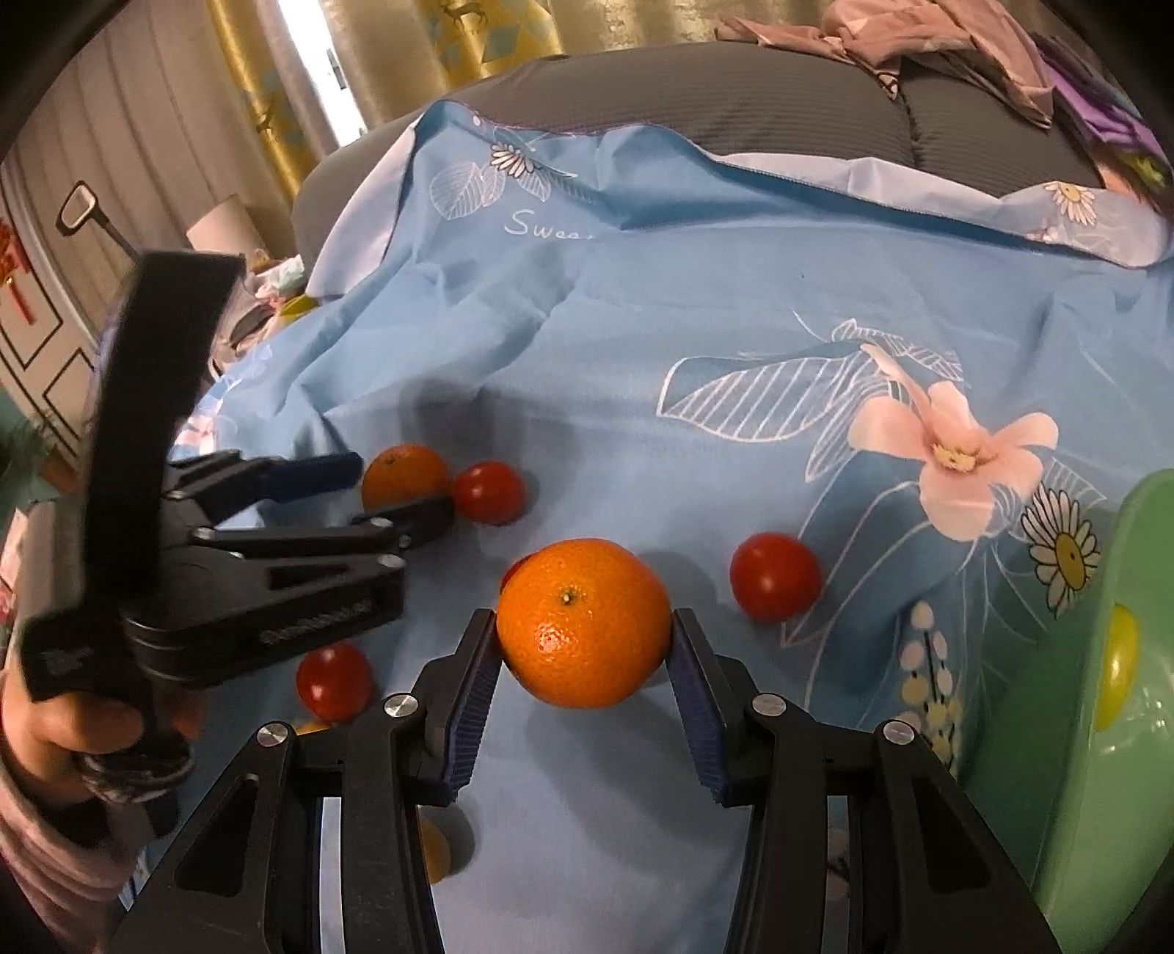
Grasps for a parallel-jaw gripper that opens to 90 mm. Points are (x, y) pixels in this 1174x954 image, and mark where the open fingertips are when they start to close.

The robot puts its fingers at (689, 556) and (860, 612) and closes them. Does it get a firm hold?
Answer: No

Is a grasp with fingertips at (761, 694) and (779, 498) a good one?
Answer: Yes

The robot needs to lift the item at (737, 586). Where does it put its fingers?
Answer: [[762, 507], [783, 676]]

